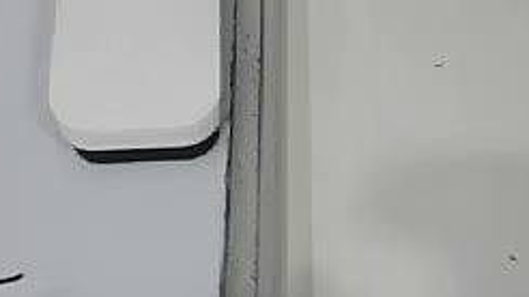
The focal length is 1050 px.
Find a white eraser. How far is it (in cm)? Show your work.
Location: (136, 44)
Edge pixels: (56, 23), (220, 23)
Size in the image = 220 - 56 = 164 px
Physical size ≈ 6.1 cm
Distance from the camera = focal length · physical size / size in the image = 1050 · 6.1 / 164 = 39.1 cm
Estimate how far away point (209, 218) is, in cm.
37.0
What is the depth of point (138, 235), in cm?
36.7
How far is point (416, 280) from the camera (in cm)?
36.6
